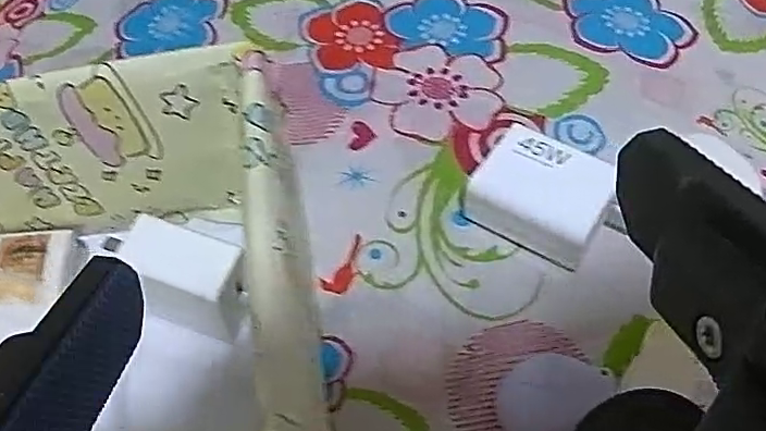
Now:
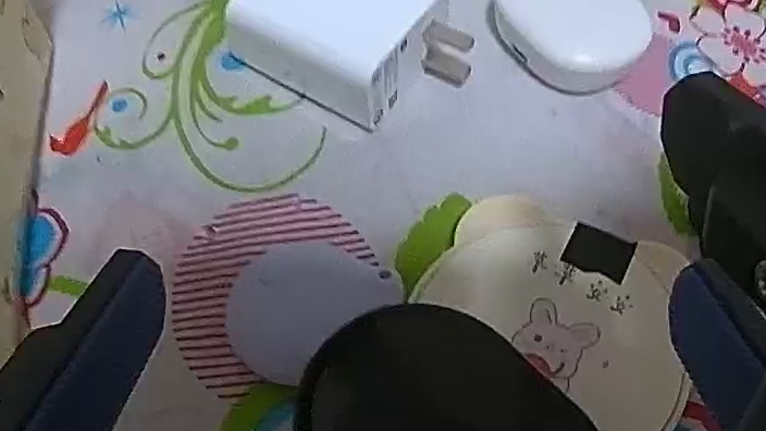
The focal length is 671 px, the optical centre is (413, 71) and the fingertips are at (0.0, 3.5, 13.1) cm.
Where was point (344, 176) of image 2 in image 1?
[560, 306]
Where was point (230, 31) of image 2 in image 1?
[467, 198]
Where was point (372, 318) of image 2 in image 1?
[612, 404]
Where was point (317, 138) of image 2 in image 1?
[536, 278]
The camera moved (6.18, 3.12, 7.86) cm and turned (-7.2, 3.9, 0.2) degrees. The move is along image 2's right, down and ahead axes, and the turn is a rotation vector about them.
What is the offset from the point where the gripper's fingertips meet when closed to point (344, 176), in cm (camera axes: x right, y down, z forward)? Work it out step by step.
Match in image 1: (560, 306)
Lens distortion: too large to triangulate
Estimated depth ≈ 19.0 cm
Right of the camera = (x - centre x) · depth / focal length = (344 - 413) · 19.0 / 671 = -2.0 cm
Down from the camera = (y - centre y) · depth / focal length = (176 - 71) · 19.0 / 671 = 3.0 cm
Offset = (right, down, depth) - fingertips = (-2.0, 3.0, 19.0) - (0.0, 3.5, 13.1) = (-2.0, -0.5, 5.9) cm
Between the fingers? no
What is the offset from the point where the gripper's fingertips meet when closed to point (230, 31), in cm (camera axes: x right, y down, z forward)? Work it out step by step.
Match in image 1: (467, 198)
Lens distortion: small
Corrected for the turn = (467, 198) rotated by (7.2, -3.9, -0.2) degrees = (421, 112)
Shift in x = 421 - 230 = 191 px
Pixels from centre = 421 - 413 = 8 px
Depth = (focal length · move right - pixels from centre · move ahead) / shift = (671 · 6.18 - 8 · 7.86) / 191 = (4146.78 - 62.88) / 191 = 4083.9 / 191 = 21.4 cm
Right of the camera ≈ -6.0 cm
Down from the camera ≈ -1.3 cm
Offset = (right, down, depth) - fingertips = (-6.0, -1.3, 21.4) - (0.0, 3.5, 13.1) = (-6.0, -4.8, 8.3) cm
Between the fingers? no
